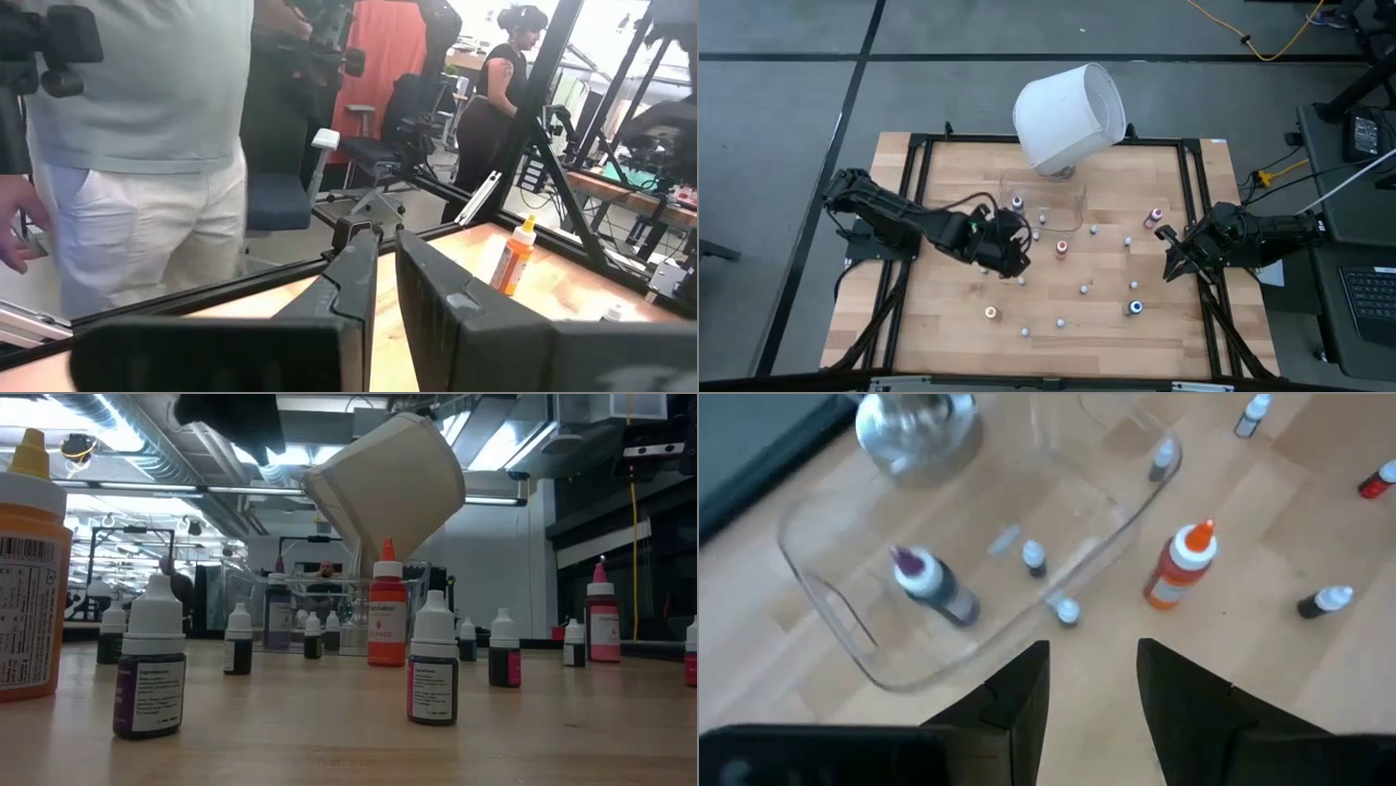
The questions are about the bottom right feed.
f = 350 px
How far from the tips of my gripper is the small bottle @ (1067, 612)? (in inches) 7.8 inches
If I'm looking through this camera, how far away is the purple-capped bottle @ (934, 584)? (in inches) 9.5 inches
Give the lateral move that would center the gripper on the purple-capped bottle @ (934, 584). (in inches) 3.5 inches to the left
